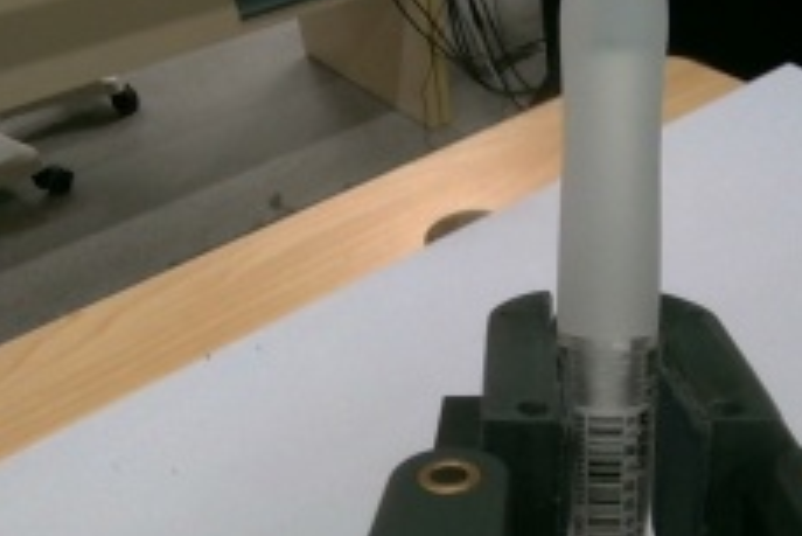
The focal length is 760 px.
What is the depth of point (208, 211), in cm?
149.6
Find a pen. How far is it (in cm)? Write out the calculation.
Pixel: (614, 5)
Edges: (557, 314), (655, 315)
Apparent size = √((655 - 557)² + (315 - 314)²) = 98 px
True size ≈ 1.1 cm
Distance = focal length × true size / apparent size = 760 × 1.1 / 98 = 8.5 cm
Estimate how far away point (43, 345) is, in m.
0.352
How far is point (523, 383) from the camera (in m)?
0.084
